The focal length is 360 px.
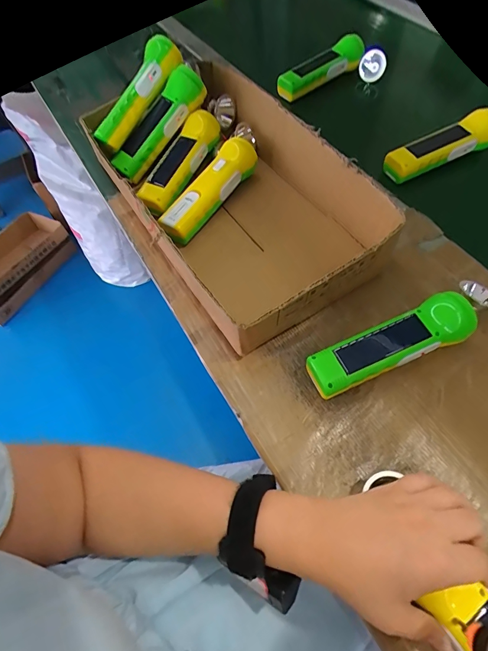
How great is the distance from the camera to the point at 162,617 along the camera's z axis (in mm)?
298

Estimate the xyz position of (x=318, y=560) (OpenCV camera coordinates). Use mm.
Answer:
(50, 157, 242)

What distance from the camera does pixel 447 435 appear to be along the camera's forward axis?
1.118 ft

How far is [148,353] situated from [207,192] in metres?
1.259

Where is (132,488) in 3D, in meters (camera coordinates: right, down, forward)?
(-0.091, 0.134, 0.296)

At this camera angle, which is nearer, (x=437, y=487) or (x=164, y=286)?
(x=437, y=487)

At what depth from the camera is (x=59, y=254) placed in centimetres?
129.8

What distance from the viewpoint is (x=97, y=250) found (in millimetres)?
1205

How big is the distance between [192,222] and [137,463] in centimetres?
28.5

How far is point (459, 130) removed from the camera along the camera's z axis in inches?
20.00

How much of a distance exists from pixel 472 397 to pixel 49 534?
383 millimetres

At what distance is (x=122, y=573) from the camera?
12.81 inches

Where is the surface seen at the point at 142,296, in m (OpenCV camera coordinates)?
(-0.386, -0.111, 1.371)

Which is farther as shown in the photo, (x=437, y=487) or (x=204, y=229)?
(x=204, y=229)

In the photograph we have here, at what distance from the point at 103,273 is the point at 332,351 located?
1.147m

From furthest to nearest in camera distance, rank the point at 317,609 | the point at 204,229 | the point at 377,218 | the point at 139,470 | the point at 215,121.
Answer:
1. the point at 215,121
2. the point at 204,229
3. the point at 377,218
4. the point at 317,609
5. the point at 139,470

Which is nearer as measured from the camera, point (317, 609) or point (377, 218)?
point (317, 609)

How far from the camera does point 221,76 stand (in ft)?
1.788

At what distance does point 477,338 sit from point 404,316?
89 mm

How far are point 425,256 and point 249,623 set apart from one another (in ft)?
1.411

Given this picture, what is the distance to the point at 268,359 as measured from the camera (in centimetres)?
38.7

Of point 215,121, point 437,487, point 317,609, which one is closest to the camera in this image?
point 437,487

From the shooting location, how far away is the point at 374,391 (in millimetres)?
360
